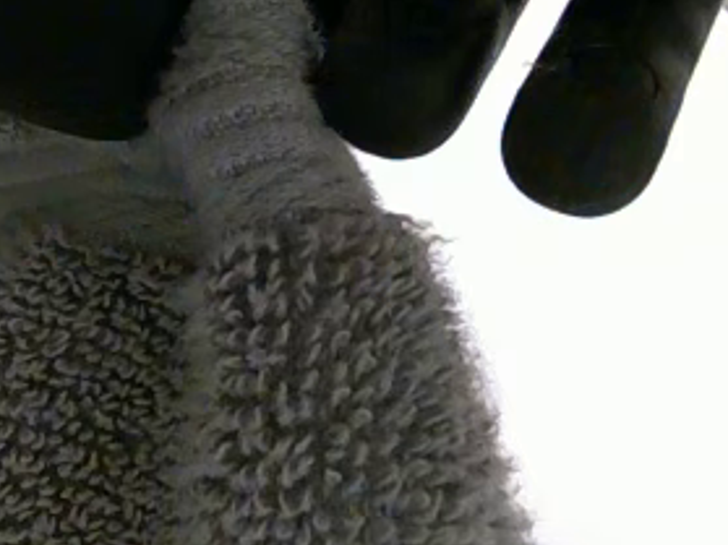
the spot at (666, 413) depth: 0.35 m
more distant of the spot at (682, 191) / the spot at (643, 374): the spot at (682, 191)
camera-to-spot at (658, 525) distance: 0.32 m
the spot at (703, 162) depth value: 0.47 m
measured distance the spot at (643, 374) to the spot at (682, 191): 0.12 m
